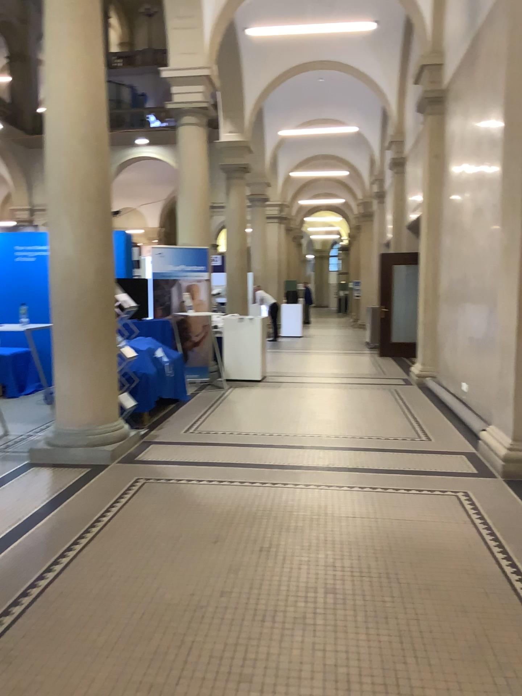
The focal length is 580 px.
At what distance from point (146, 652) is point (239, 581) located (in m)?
0.63

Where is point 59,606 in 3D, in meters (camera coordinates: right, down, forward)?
(-0.90, 1.20, 2.60)

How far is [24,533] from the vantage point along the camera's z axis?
3.37 metres

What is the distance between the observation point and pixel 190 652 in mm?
2271

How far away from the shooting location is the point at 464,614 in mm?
2504

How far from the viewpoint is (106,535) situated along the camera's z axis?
332 cm

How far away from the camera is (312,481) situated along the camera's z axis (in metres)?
4.24

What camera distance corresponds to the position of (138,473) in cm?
443

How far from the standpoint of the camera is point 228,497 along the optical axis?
3.92m

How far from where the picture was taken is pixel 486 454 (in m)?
4.74

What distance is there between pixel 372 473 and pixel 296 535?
1.29 metres

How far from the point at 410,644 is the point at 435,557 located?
0.79 m

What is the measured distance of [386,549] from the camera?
3131 millimetres

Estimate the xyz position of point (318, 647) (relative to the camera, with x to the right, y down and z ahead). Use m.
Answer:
(0.23, 1.23, 2.31)

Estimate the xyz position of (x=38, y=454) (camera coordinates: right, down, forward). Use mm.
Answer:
(-1834, 940, 4773)
